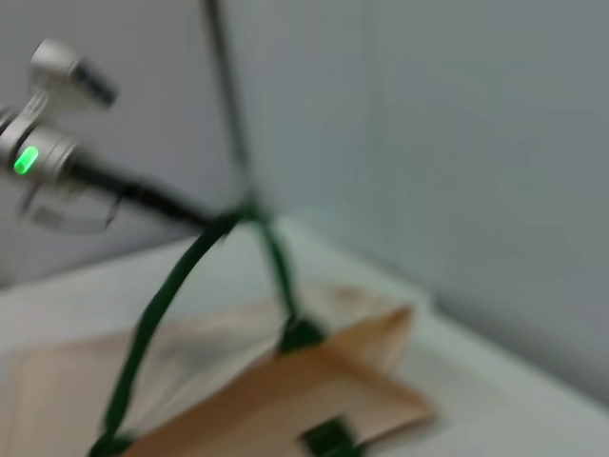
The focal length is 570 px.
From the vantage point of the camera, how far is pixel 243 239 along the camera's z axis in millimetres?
854

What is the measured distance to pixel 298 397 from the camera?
48.7cm

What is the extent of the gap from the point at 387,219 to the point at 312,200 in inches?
6.76

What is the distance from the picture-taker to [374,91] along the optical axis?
1.988ft

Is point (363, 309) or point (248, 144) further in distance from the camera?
point (248, 144)

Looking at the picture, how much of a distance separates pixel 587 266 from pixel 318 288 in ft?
1.016

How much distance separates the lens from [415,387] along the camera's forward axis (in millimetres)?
498

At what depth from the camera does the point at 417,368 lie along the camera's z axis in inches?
20.52

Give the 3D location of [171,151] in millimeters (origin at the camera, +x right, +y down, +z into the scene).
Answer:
(-211, -118, 877)

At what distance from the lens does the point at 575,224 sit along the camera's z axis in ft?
1.452

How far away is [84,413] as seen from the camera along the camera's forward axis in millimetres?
502

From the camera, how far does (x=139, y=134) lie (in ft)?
2.785

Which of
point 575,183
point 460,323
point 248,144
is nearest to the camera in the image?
point 575,183

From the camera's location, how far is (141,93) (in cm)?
83.7

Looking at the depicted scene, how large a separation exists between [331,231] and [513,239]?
12.53 inches

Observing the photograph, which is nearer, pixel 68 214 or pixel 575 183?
pixel 575 183

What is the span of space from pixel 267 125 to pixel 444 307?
391 millimetres

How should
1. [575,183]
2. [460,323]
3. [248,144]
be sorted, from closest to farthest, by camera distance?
[575,183] < [460,323] < [248,144]

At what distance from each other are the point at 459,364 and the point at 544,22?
11.50 inches

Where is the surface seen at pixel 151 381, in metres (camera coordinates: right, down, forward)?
(-0.146, 0.139, 0.532)

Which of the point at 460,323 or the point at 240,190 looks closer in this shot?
the point at 460,323

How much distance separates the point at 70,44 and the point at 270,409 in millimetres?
576

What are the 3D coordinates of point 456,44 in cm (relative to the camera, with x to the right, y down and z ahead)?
(12.2, -15.7, 48.9)
